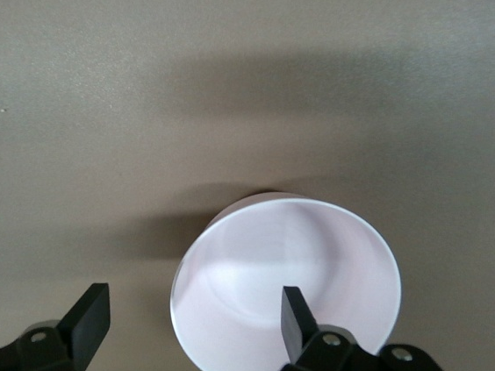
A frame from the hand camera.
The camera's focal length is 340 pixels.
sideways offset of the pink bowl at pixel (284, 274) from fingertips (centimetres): 5.3 right
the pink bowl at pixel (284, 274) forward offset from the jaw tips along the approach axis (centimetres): 4.9
